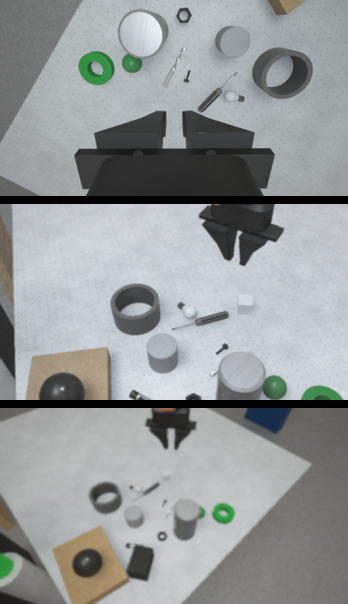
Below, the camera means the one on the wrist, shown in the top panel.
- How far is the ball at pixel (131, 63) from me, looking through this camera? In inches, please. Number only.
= 14.0
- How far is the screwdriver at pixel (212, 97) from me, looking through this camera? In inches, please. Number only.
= 16.0
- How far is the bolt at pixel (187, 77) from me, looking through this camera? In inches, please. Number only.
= 15.6
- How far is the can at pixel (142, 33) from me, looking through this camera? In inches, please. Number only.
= 10.1
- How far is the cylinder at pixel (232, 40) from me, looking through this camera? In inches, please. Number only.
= 12.9
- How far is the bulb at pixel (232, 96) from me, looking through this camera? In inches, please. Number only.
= 15.5
